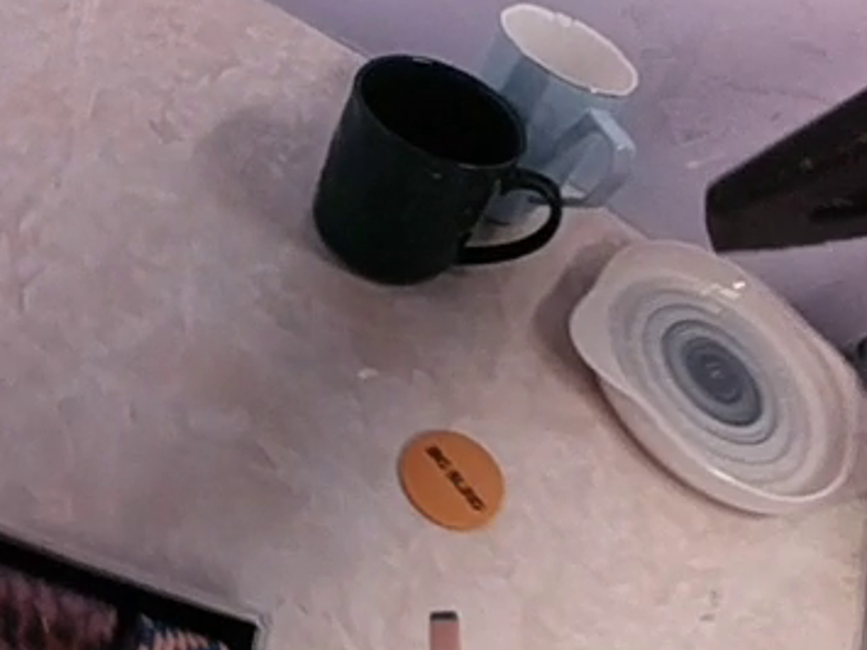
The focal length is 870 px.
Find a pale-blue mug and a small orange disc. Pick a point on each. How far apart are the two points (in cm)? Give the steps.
Pale-blue mug: pixel (565, 76), depth ≈ 41.4 cm
Small orange disc: pixel (450, 480), depth ≈ 37.4 cm
Difference in the image plane ≈ 20.4 cm
Depth difference = 41.4 − 37.4 = 4.0 cm
Distance = √(difference in the image plane² + depth difference²) = √(20.4² + 4.0²) = 20.8 cm
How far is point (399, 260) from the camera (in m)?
0.423
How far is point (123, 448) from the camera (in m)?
0.322
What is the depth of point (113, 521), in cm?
30.2
